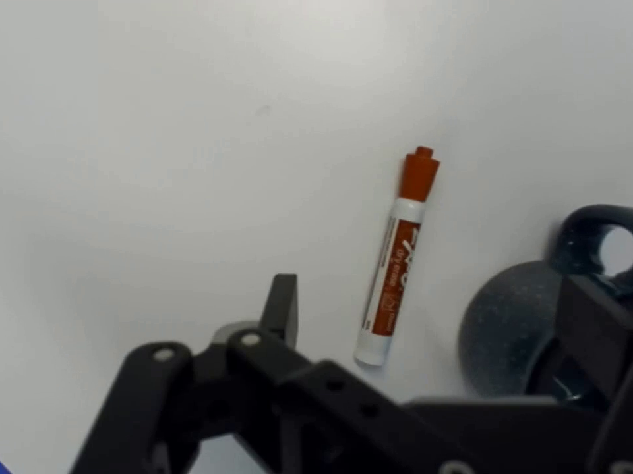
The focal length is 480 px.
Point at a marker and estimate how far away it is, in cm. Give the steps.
Position in the image: (419, 163)
Opposite edges: (368, 363), (426, 147)
Size in the image = sqrt((426 - 368)^2 + (363 - 147)^2) = 224 px
Real size: about 12.6 cm
Distance from the camera = focal length * real size / size in the image = 480 * 12.6 / 224 = 27.0 cm
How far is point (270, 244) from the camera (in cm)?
26.6
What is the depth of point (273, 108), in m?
0.255
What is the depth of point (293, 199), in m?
0.264
